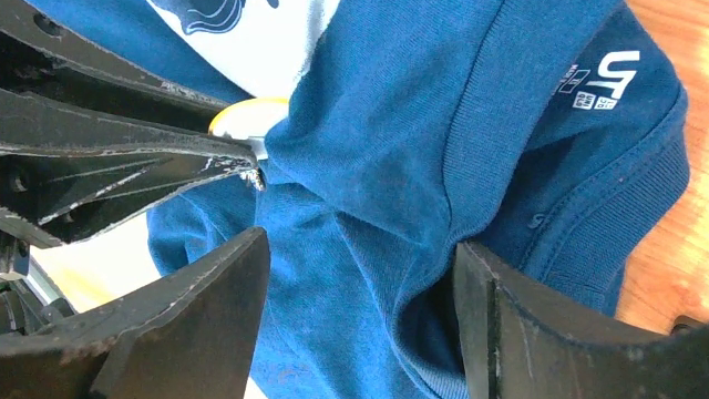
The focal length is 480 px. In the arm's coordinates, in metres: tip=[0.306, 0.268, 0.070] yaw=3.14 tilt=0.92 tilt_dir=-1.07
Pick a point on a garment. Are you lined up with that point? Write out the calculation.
Garment: at (481, 126)
Where the gripper would land if it went straight down: (392, 228)
Offset right in the image ≈ 0.041 m
Offset up in the image ≈ 0.034 m
Image right, in the arm's axes = (cos(yaw), sin(yaw)) = (cos(3.14), sin(3.14)) = (-1.000, 0.002)
Image up, in the arm's axes = (-sin(yaw), cos(yaw)) = (-0.002, -1.000)
Move = offset right · image right + offset up · image up = 0.041 · (-1.000, 0.002) + 0.034 · (-0.002, -1.000) = (-0.041, -0.034) m
Goal = tip + move = (0.306, 0.268) + (-0.041, -0.034) = (0.265, 0.234) m
Distance to move = √((-0.041)² + (-0.034)²) = 0.053 m
Lined up (within 0.02 m)? 0.053 ≥ 0.02, so no
